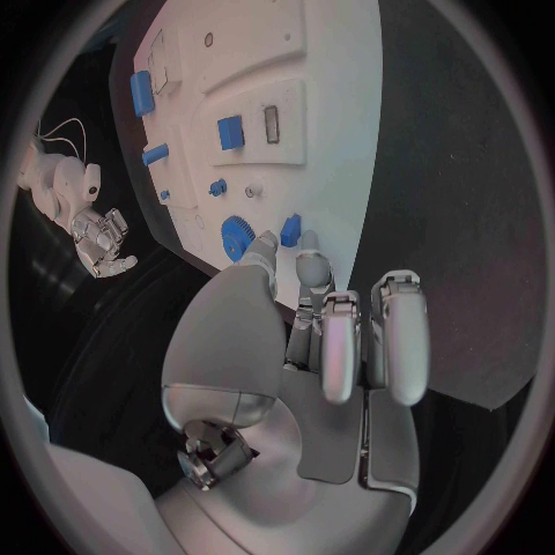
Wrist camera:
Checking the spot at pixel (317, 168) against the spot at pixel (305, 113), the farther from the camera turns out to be the spot at pixel (317, 168).
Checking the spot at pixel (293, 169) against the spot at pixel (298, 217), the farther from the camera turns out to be the spot at pixel (298, 217).
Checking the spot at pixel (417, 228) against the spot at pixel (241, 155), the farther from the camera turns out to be the spot at pixel (241, 155).
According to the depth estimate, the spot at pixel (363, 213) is 12 cm from the camera.
